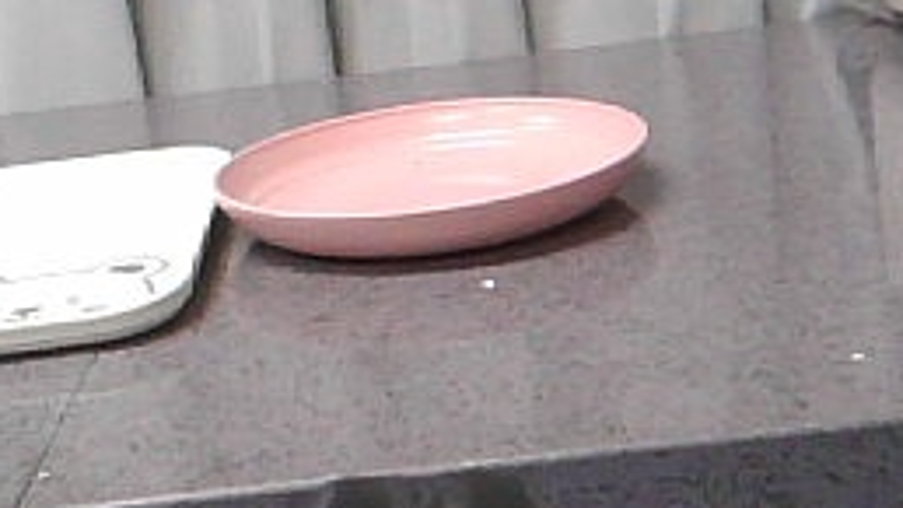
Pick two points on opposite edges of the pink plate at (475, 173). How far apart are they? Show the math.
Real span ≈ 19.4 cm
Opposite edges: (218, 199), (639, 157)
Apparent span = sqrt((639 - 218)^2 + (199 - 157)^2) = 423 px
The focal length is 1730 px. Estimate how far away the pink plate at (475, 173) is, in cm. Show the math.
Depth = focal length * real span / apparent span = 1730 * 19.4 / 423 = 79.3 cm
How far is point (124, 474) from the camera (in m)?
0.545
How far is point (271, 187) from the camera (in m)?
0.820
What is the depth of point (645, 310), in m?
0.633
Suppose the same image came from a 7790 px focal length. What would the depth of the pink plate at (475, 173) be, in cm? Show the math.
Depth = focal length * real span / apparent span = 7790 * 19.4 / 423 = 357.3 cm
